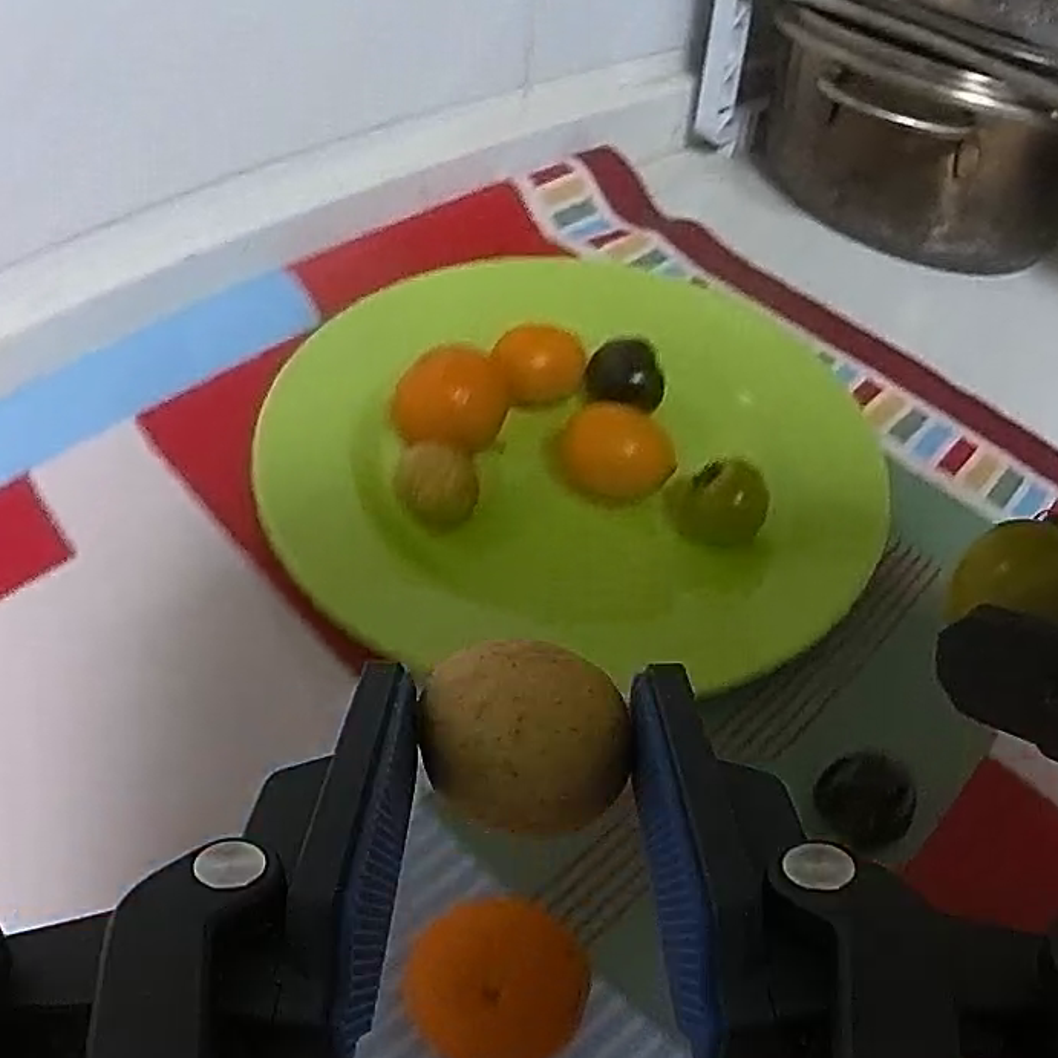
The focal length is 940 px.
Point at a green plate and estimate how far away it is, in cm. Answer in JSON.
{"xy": [545, 562], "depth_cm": 29.7}
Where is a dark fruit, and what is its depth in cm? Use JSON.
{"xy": [622, 375], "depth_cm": 33.6}
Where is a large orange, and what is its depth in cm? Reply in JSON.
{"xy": [495, 969], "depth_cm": 17.4}
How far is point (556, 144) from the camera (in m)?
0.469
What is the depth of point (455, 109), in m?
0.429
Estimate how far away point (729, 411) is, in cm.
35.1
